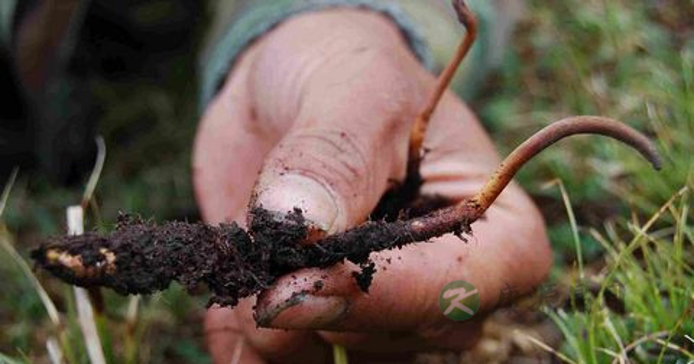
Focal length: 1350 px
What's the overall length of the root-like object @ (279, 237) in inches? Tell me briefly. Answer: Approximately 4.3 in.
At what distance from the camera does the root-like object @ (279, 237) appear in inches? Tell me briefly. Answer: 9.4 in or so.
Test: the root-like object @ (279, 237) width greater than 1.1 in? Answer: no
